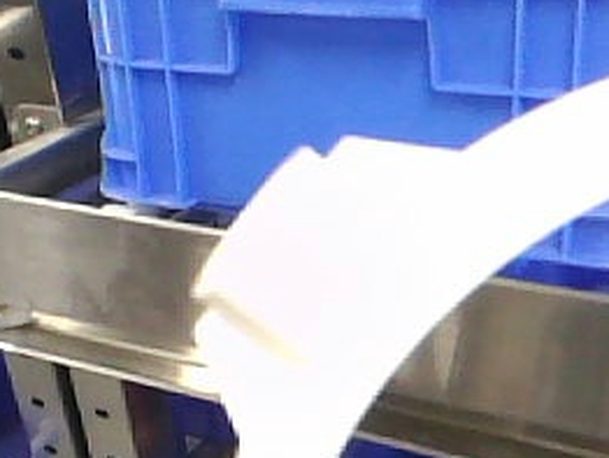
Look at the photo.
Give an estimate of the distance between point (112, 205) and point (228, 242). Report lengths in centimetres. The real-world distance between point (112, 205) and point (228, 242) is approximately 59.5 centimetres.
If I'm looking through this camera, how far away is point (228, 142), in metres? Point (228, 142) is at a depth of 0.627 metres.
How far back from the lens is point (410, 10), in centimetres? In camera coordinates, point (410, 10) has a depth of 53.7 centimetres.
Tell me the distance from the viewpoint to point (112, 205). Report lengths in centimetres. Point (112, 205) has a depth from the camera of 69.6 centimetres.
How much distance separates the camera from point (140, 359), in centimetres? Point (140, 359) sits 62.0 centimetres from the camera.
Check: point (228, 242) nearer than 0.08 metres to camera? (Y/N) N
